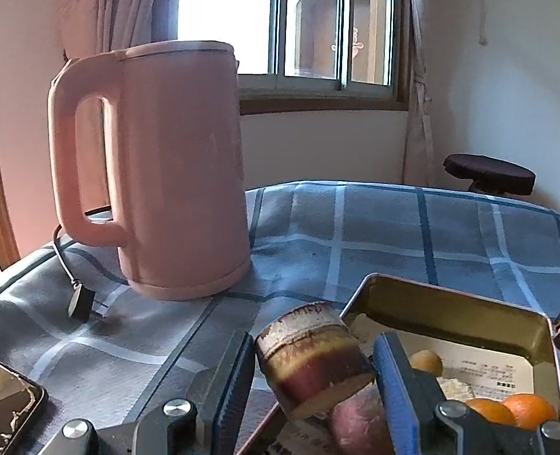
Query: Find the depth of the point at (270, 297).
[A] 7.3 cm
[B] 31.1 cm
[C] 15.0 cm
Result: B
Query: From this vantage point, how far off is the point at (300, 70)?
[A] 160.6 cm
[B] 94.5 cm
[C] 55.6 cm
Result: A
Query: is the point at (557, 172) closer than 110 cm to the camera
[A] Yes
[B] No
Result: B
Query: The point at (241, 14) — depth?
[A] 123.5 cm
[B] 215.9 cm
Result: A
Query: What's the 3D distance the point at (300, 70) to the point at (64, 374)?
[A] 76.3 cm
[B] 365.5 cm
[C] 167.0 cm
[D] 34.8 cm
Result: C
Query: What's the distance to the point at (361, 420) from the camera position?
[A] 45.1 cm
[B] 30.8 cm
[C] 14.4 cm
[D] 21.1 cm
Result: C
